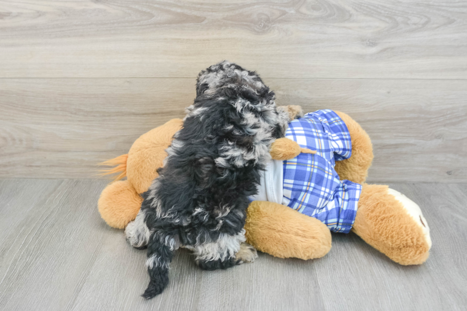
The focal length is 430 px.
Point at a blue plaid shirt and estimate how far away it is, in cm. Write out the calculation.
Position in the image: (320, 171)
Endpoints: (312, 112), (331, 230)
Size in pixels = √((331 - 312)² + (230 - 112)²) = 120 px
Real size ≈ 16.1 cm
Depth = focal length × real size / size in pixels = 430 × 16.1 / 120 = 57.7 cm
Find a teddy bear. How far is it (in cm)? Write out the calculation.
Position in the image: (293, 193)
Endpoints: (105, 164), (419, 209)
Size in pixels = √((419 - 105)² + (209 - 164)²) = 317 px
Real size ≈ 42.1 cm
Depth = focal length × real size / size in pixels = 430 × 42.1 / 317 = 57.1 cm
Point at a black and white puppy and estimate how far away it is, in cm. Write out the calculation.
Position in the image: (209, 175)
Endpoints: (150, 297), (253, 73)
Size in pixels = √((253 - 150)² + (297 - 73)²) = 247 px
Real size ≈ 29.7 cm
Depth = focal length × real size / size in pixels = 430 × 29.7 / 247 = 51.7 cm
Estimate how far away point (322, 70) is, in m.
0.68
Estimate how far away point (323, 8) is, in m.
0.64
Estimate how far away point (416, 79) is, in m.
0.68
